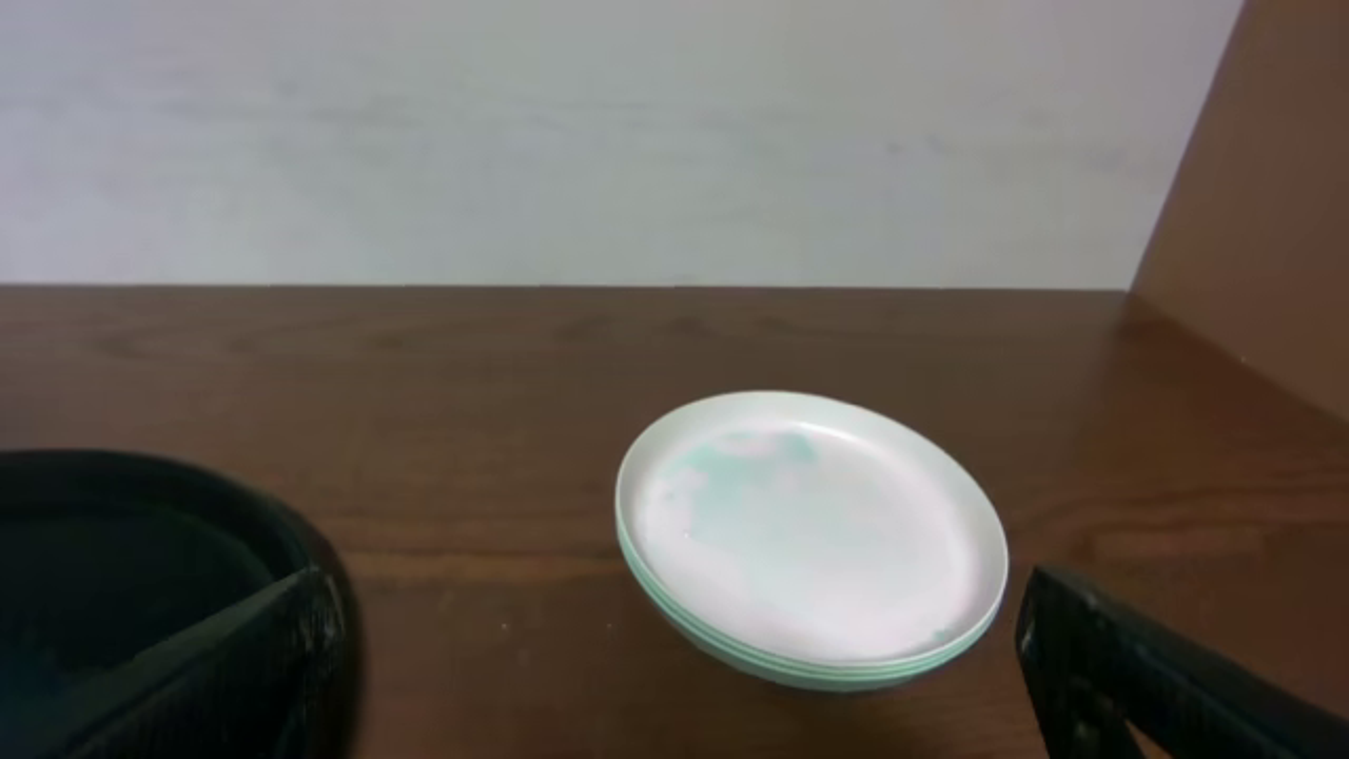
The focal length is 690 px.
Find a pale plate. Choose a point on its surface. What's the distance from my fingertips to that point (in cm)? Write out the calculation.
Where the fingertips would meet: pixel (667, 628), depth ≈ 9.5 cm
Pale plate: pixel (812, 530), depth ≈ 34.5 cm
Ahead = object depth - fingertip depth = 34.5 - 9.5 = 25.0 cm
Right of the fingertips ≈ 7.3 cm
Down from the fingertips ≈ 4.3 cm
Distance = √(ahead² + right² + down²) = √(25.0² + 7.3² + 4.3²) = 26.4 cm
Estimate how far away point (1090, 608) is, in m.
0.079
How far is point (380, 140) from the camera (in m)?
0.548
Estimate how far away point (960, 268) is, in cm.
66.5
